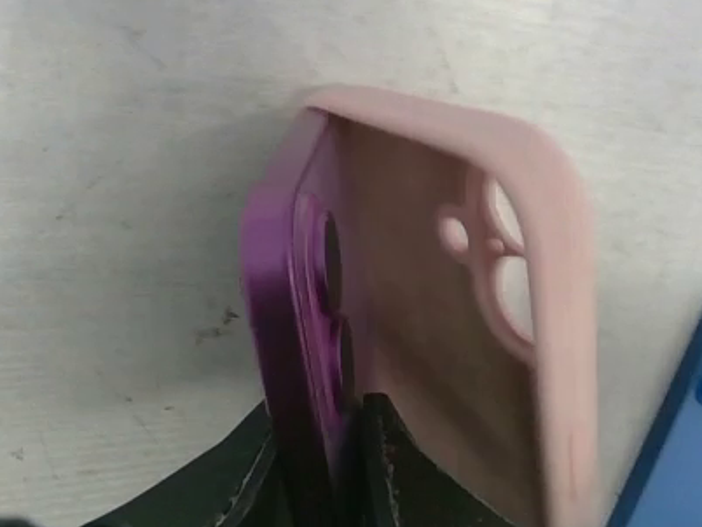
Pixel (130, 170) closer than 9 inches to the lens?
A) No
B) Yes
B
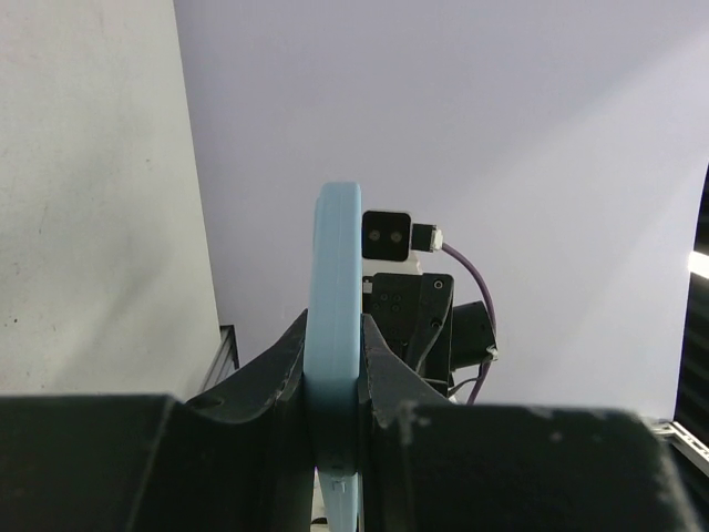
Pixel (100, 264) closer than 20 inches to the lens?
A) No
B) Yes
B
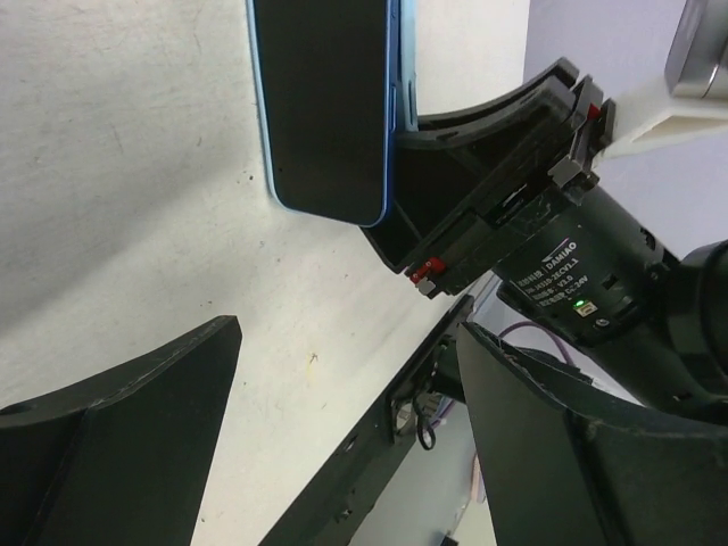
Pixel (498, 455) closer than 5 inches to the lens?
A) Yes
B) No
A
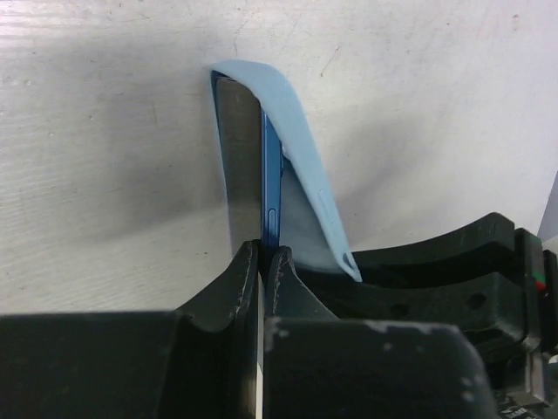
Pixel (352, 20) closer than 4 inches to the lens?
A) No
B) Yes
A
